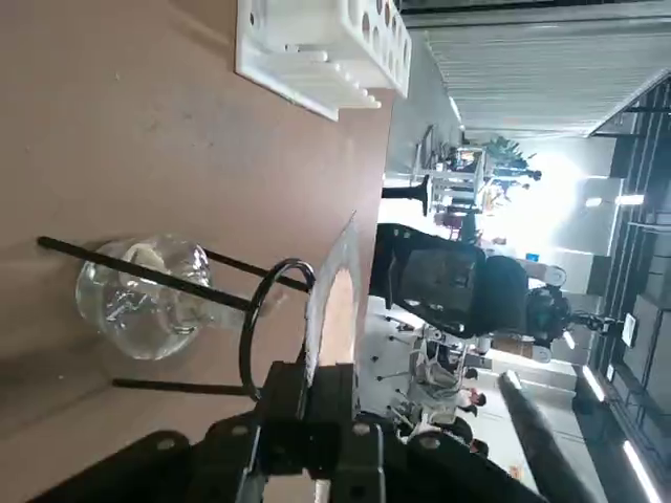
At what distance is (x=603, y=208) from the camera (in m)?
5.292

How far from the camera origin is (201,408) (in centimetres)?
37.2

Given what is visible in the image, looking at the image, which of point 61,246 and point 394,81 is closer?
point 61,246

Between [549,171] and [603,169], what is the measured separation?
63.7 cm

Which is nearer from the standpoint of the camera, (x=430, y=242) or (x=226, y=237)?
(x=226, y=237)

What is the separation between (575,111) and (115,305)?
5812 millimetres

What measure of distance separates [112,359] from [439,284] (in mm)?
1617

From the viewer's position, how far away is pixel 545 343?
2.065 m

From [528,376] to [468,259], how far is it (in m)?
4.691

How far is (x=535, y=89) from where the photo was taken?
175.22 inches

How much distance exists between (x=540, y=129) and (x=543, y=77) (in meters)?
1.487

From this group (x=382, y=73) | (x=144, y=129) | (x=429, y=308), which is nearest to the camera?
(x=144, y=129)

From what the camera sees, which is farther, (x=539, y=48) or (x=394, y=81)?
(x=539, y=48)

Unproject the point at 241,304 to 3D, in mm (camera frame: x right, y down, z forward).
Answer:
(-47, 23, 196)

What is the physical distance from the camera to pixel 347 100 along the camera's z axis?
17.87 inches

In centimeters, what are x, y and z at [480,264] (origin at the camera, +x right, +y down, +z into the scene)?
(62.4, 3.8, 178.2)

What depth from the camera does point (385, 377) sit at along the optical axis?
4.382 metres

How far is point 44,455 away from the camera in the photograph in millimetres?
236

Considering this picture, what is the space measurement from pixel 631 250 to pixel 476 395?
273.3 cm

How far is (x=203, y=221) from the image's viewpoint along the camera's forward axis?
0.336m

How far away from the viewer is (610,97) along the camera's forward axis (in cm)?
438.2

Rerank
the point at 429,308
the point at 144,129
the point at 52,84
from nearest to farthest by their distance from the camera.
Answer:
the point at 52,84, the point at 144,129, the point at 429,308

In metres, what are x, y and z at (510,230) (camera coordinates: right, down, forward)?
(2.358, -0.356, 5.567)
